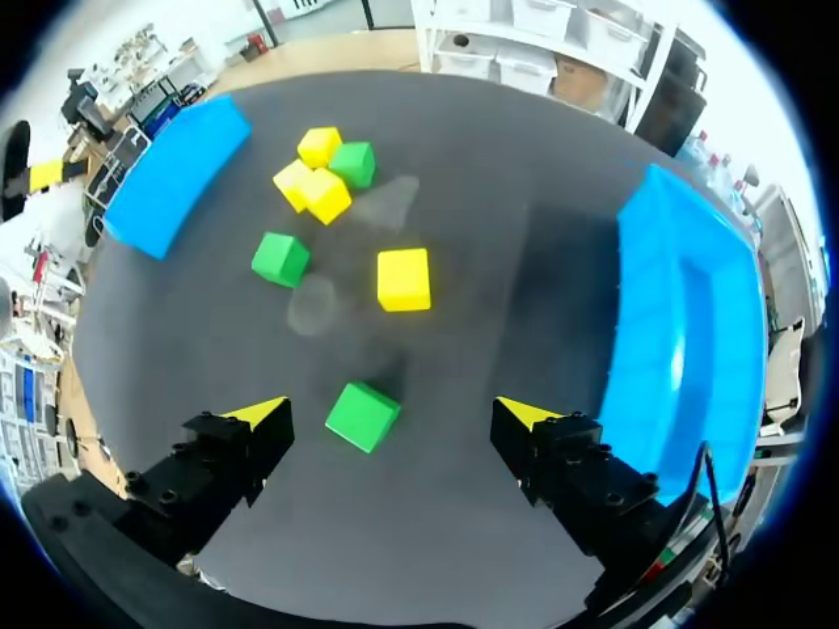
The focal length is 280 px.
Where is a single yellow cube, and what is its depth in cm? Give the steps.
Position in the image: (405, 278)
Opposite edges: (376, 281), (428, 279)
Span in the image = sqrt((428 - 376)^2 + (281 - 279)^2) = 52 px
Physical span ≈ 3.1 cm
Distance = focal length * physical span / span in the image = 280 * 3.1 / 52 = 16.7 cm
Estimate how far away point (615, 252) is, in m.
0.176
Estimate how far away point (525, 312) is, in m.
0.174
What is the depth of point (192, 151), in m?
0.217
